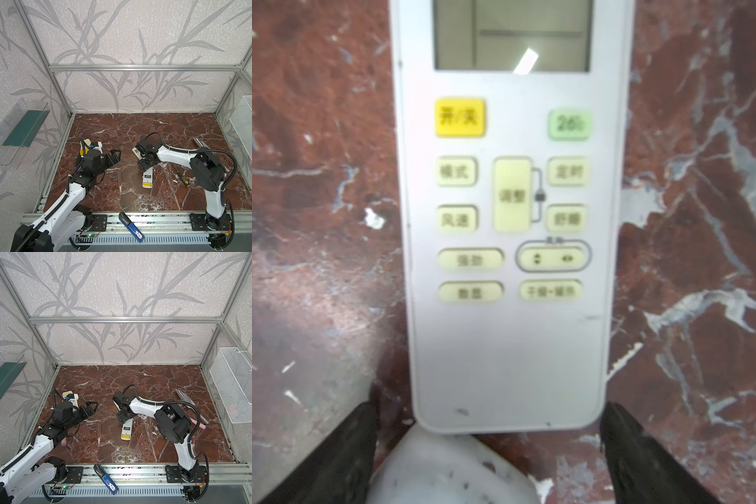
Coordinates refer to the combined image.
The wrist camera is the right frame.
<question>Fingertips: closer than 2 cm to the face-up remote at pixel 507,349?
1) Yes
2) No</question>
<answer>2) No</answer>
